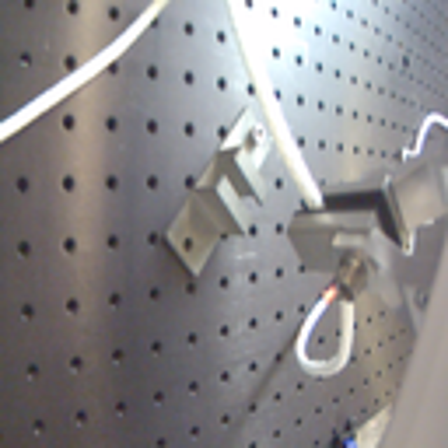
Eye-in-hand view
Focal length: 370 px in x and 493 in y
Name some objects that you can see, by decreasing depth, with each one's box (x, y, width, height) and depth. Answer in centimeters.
- metal bracket: [164, 108, 106, 168], 21.8 cm
- white cable: [0, 0, 168, 144], 19.0 cm

